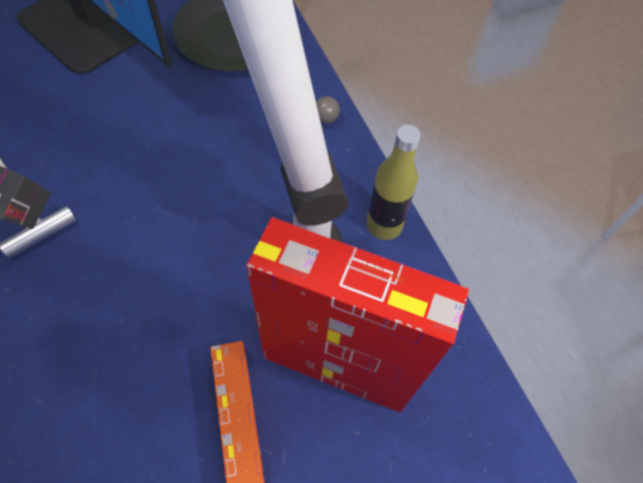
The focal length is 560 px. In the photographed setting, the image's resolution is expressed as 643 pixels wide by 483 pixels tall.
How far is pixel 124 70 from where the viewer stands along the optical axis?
105.5 centimetres

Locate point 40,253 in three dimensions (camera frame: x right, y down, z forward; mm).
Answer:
(-435, 18, 870)

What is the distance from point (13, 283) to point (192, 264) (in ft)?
0.866

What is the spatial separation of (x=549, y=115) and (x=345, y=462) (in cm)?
198.2

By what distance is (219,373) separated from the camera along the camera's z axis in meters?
0.754

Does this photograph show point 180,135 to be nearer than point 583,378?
Yes

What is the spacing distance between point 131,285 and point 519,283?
4.780 ft

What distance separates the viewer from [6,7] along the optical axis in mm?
1124

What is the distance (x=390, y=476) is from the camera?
0.733 metres

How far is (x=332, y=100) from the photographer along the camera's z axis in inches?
38.59

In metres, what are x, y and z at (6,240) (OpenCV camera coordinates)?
(-0.475, -0.001, 0.849)

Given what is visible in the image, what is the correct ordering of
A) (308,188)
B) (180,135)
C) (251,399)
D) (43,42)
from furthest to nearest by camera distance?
(43,42), (180,135), (251,399), (308,188)

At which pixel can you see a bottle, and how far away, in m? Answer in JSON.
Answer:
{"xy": [394, 186], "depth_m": 0.774}

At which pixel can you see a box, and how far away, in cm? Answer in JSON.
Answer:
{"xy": [350, 314], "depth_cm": 53.8}

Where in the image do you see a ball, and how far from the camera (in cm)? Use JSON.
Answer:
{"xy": [328, 109], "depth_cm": 97.4}

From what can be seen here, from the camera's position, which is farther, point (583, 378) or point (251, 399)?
point (583, 378)

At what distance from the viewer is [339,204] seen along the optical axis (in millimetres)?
713

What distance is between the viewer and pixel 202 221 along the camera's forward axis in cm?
90.6

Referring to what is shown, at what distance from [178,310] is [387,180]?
1.190 feet

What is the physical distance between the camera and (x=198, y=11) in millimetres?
1123
